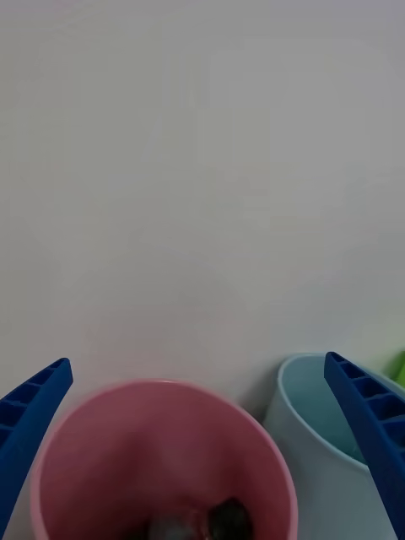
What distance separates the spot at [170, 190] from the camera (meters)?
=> 0.256
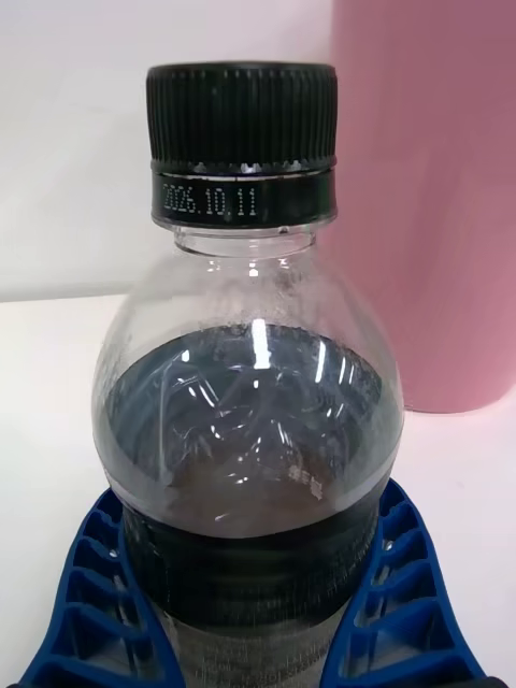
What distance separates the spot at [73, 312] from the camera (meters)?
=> 0.350
